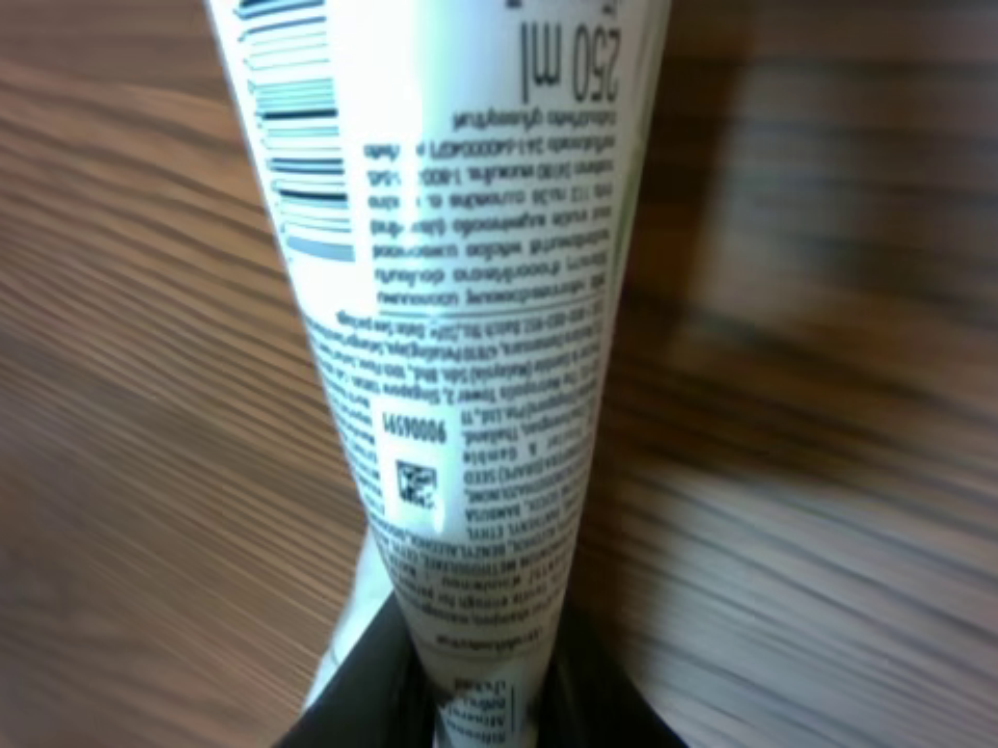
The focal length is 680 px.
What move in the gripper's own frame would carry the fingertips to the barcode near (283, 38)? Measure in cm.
Left: 1.8 cm, up: 7.3 cm, back: 0.3 cm.
